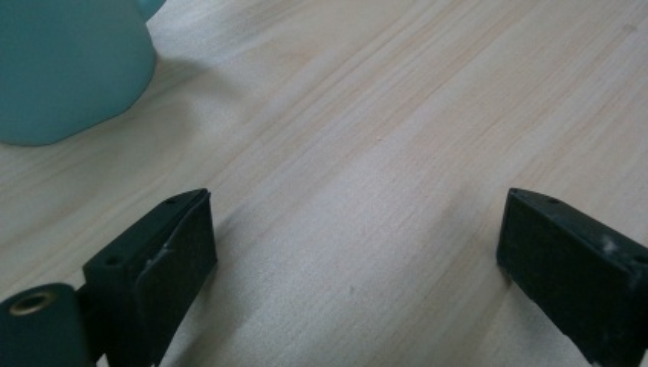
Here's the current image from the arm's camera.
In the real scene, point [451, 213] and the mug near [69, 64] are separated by 5 inches, point to point.
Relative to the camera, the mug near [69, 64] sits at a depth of 4 inches.
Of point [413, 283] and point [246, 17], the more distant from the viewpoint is point [246, 17].
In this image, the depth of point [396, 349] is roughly 3 inches.
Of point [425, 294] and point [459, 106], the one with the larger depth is point [459, 106].
